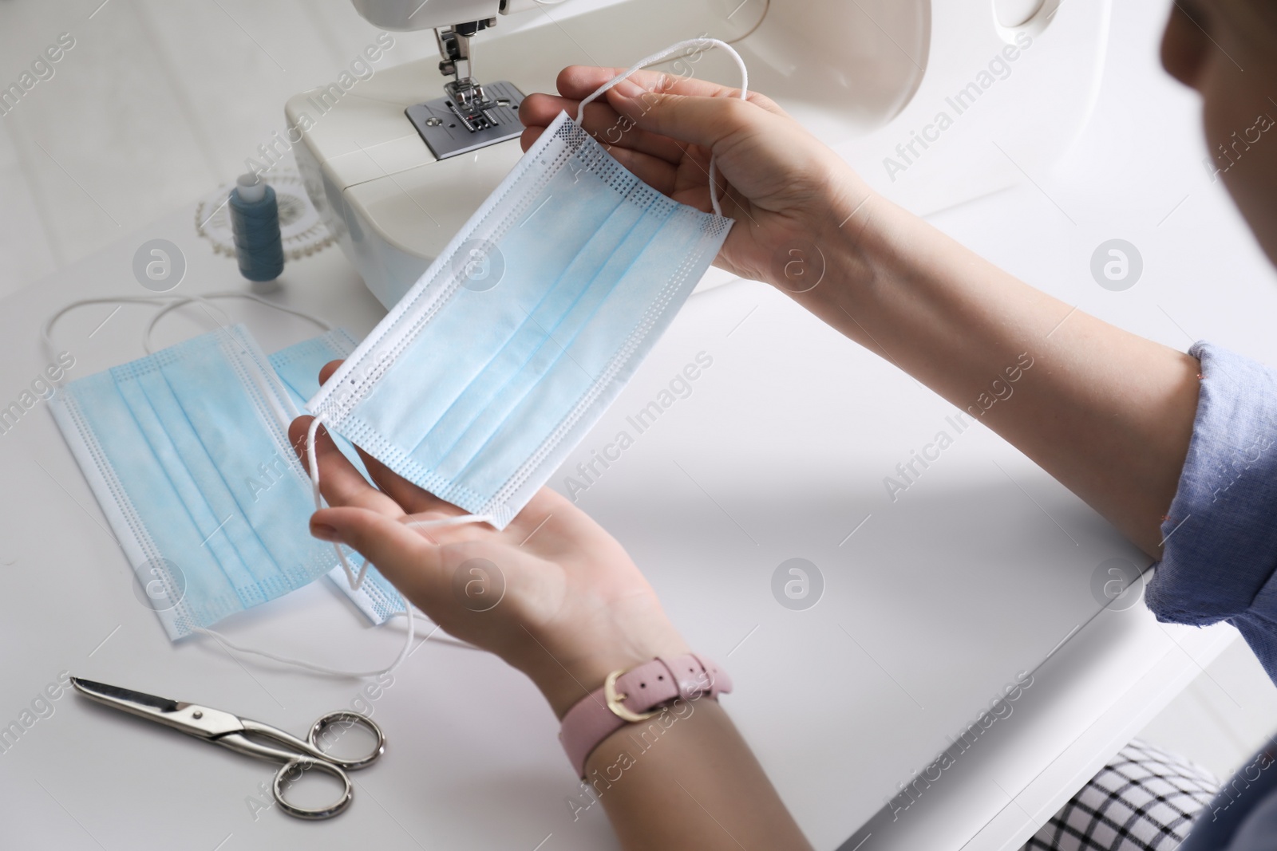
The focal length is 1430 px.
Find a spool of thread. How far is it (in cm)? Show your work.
Position in the image: (257, 232)
Endpoints: (248, 175), (265, 291)
Size in pixels = √((265 - 248)² + (291 - 175)²) = 117 px
True size ≈ 6.3 cm
Distance from the camera = focal length · true size / size in pixels = 1430 · 6.3 / 117 = 77.0 cm
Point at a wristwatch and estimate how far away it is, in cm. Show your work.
Position in the image: (636, 701)
Endpoints: (559, 738), (713, 663)
Size in pixels = √((713 - 559)² + (738 - 663)²) = 171 px
True size ≈ 7.1 cm
Distance from the camera = focal length · true size / size in pixels = 1430 · 7.1 / 171 = 59.4 cm
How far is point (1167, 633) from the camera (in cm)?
66.2
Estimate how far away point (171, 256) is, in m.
0.82
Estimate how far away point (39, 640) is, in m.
0.64
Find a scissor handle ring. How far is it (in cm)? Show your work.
Position in the image: (295, 772)
Endpoints: (274, 778), (350, 799)
Size in pixels = √((350 - 274)² + (799 - 778)²) = 79 px
True size ≈ 3.3 cm
Distance from the camera = focal length · true size / size in pixels = 1430 · 3.3 / 79 = 59.7 cm
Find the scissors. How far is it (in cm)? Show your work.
Position in the image: (244, 746)
Endpoints: (73, 684), (372, 763)
Size in pixels = √((372 - 73)² + (763 - 684)²) = 309 px
True size ≈ 13.1 cm
Distance from the camera = focal length · true size / size in pixels = 1430 · 13.1 / 309 = 60.6 cm
